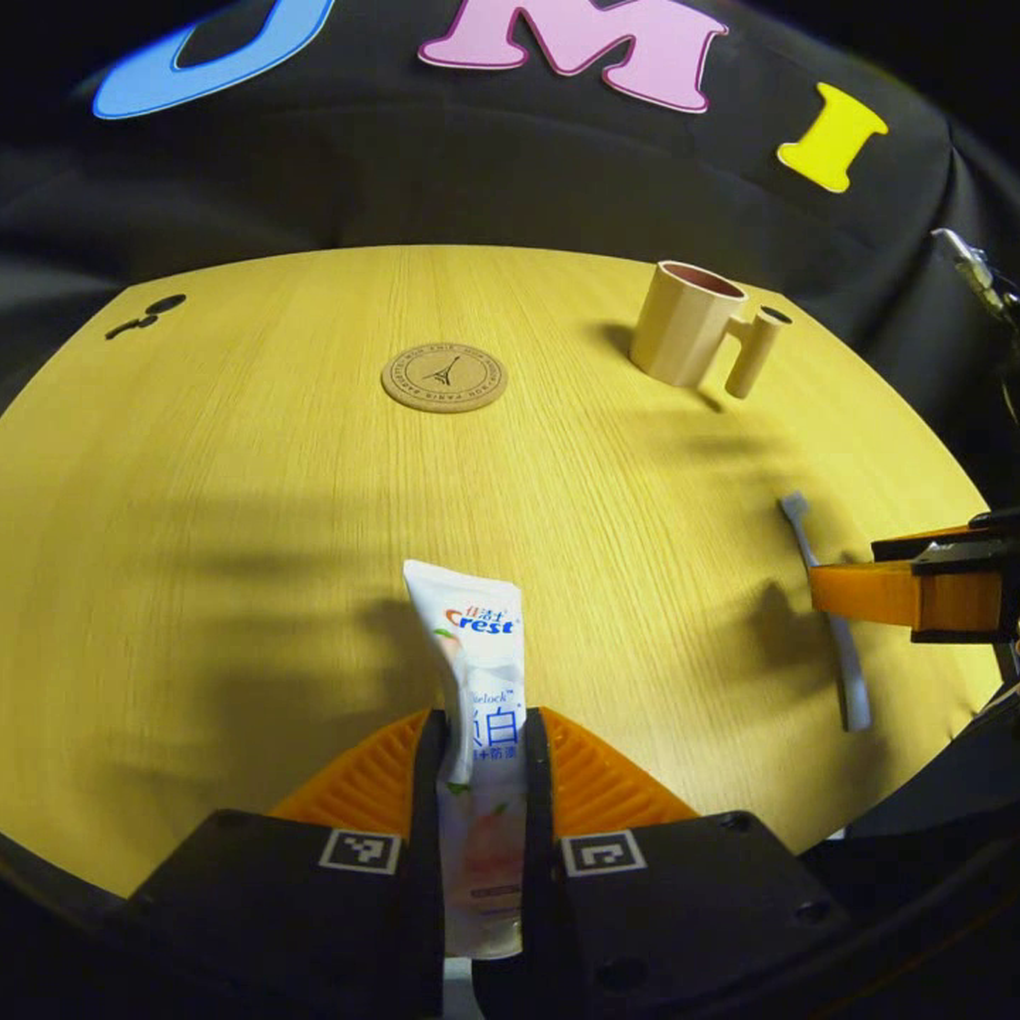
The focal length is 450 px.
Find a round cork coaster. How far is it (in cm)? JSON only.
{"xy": [442, 377], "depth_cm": 30.7}
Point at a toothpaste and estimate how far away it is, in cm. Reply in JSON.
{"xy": [468, 607], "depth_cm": 13.8}
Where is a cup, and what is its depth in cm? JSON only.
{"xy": [694, 299], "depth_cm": 27.0}
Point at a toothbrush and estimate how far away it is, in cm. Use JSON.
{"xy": [795, 505], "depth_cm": 26.8}
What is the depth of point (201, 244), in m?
0.400
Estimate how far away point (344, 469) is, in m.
0.254
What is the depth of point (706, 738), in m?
0.175
